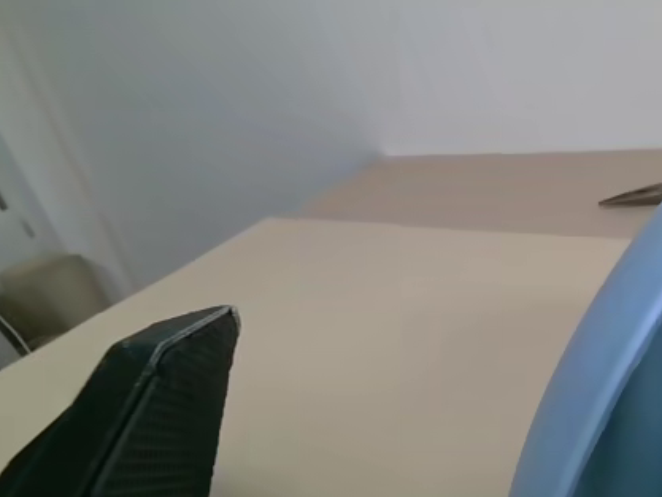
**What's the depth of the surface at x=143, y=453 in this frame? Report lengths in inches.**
2.6 in

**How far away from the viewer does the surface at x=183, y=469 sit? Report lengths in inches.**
3.0 in

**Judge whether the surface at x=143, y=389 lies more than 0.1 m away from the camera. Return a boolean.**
false

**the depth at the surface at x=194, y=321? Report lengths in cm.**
8.8 cm

